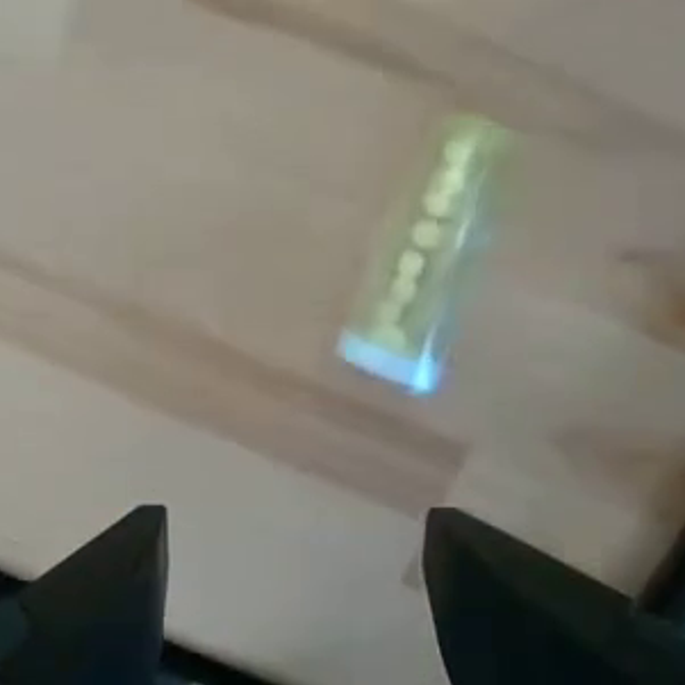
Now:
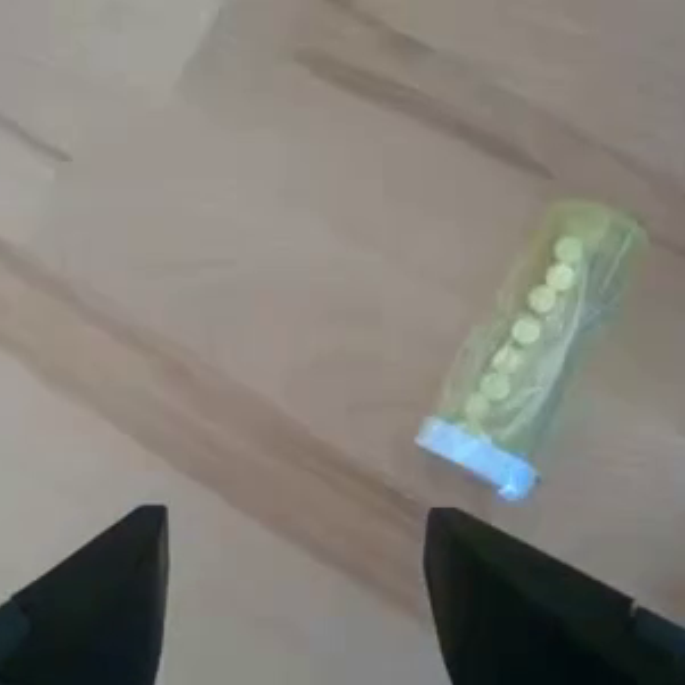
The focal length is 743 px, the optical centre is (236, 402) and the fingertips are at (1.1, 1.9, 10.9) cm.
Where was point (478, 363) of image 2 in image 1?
[385, 273]
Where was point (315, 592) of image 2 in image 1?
[274, 487]
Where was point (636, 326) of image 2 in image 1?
[521, 213]
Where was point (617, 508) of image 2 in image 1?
[519, 377]
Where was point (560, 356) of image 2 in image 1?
[456, 253]
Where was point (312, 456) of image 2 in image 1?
[253, 374]
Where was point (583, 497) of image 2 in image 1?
[488, 373]
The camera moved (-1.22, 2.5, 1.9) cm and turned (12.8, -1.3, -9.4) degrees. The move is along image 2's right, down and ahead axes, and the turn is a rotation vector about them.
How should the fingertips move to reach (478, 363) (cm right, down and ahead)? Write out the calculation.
Match in image 1: (385, 273)
Lens distortion: small
With the camera's turn undone = (385, 273) rotated by (-12.8, 1.3, 9.4) degrees = (406, 467)
Shift in y = 467 - 363 = 104 px
Pixels from centre = 467 - 402 = 65 px
Depth = (focal length * move down - pixels from centre * move ahead) / shift = (743 * 2.5 - 65 * 1.9) / 104 = (1857.5 - 123.5) / 104 = 1734 / 104 = 16.7 cm
Right of the camera = (x - centre x) * depth / focal length = (478 - 236) * 16.7 / 743 = 5.4 cm
Down from the camera = (y - centre y) * depth / focal length = (363 - 402) * 16.7 / 743 = -0.9 cm
From the fingertips = (right, down, depth) - fingertips = (5.4, -0.9, 16.7) - (1.1, 1.9, 10.9) = (4.3, -2.8, 5.8) cm
Between the fingers? no
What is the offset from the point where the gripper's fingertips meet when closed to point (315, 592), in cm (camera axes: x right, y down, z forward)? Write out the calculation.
Match in image 1: (274, 487)
Lens distortion: small
With the camera's turn undone = (274, 487) rotated by (-12.8, 1.3, 9.4) degrees = (264, 669)
Shift in y = 669 - 592 = 77 px
Pixels from centre = 669 - 402 = 267 px
Depth = (focal length * move down - pixels from centre * move ahead) / shift = (743 * 2.5 - 267 * 1.9) / 77 = (1857.5 - 507.3) / 77 = 1350.2 / 77 = 17.5 cm
Right of the camera = (x - centre x) * depth / focal length = (315 - 236) * 17.5 / 743 = 1.9 cm
Down from the camera = (y - centre y) * depth / focal length = (592 - 402) * 17.5 / 743 = 4.5 cm
From the fingertips = (right, down, depth) - fingertips = (1.9, 4.5, 17.5) - (1.1, 1.9, 10.9) = (0.8, 2.6, 6.6) cm
Between the fingers? no
